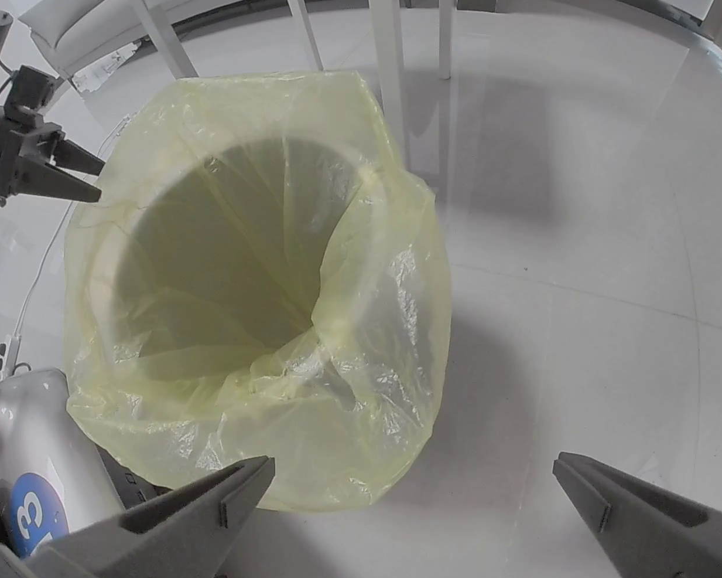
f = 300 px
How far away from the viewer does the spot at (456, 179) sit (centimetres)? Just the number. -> 47.9
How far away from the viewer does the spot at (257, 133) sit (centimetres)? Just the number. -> 22.6
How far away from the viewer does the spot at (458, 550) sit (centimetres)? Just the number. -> 26.9
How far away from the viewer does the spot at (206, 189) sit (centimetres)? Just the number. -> 25.9
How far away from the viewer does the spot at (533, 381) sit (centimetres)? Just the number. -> 33.0
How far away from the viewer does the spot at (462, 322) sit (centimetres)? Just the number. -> 38.2
